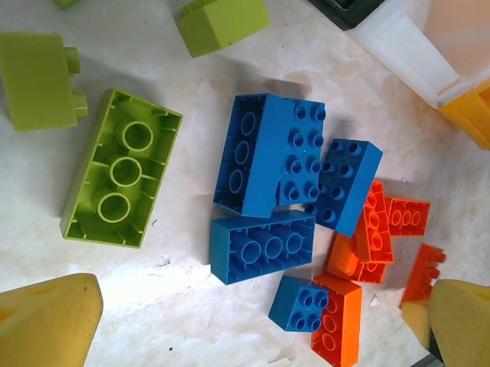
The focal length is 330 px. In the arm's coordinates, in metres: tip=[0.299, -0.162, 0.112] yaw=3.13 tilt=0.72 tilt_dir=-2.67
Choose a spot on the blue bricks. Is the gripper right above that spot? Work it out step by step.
Blue bricks: pixel (268, 153)
Going straight down, the gripper lands at: (148, 216)
Offset right in the image: about 0.053 m
Offset up in the image: about 0.033 m
Image right, in the arm's axes = (cos(yaw), sin(yaw)) = (cos(3.13), sin(3.13)) = (-1.000, 0.012)
Image up, in the arm's axes = (-sin(yaw), cos(yaw)) = (-0.012, -1.000)
Move = offset right * image right + offset up * image up = 0.053 * (-1.000, 0.012) + 0.033 * (-0.012, -1.000) = (-0.053, -0.032) m
Goal = tip + move = (0.299, -0.162) + (-0.053, -0.032) = (0.246, -0.194) m
Length of the move = sqrt((-0.053)^2 + (-0.032)^2) = 0.062 m
Lined up (within 0.02 m)? 0.062 >= 0.02, so no
